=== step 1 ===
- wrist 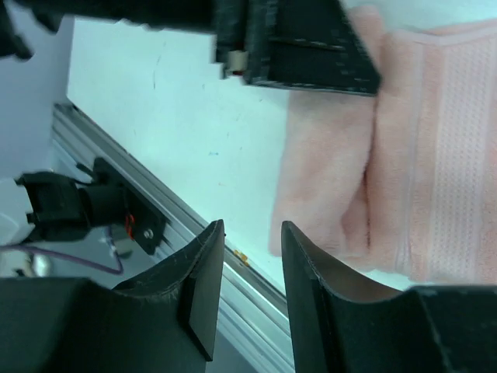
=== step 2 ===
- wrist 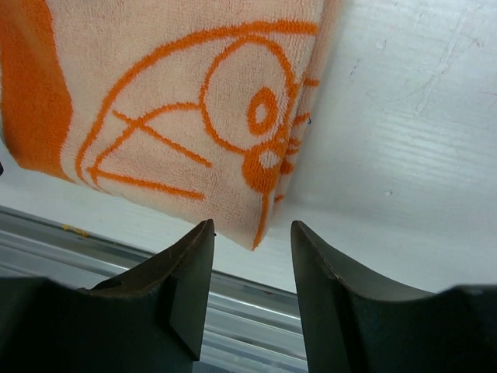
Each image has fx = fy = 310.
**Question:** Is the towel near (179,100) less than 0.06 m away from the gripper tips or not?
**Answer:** nope

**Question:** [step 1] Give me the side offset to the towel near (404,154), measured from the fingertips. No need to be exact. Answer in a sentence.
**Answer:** The arm's lateral step to align the jaws with the towel near (404,154) is 0.11 m right.

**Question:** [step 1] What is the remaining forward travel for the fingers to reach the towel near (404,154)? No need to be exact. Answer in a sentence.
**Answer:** Looking down the gripper's axis, the fingertips are behind the towel near (404,154) by 0.08 m.

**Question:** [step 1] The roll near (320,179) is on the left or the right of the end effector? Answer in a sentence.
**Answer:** To line up with the roll near (320,179), the gripper must shift right.

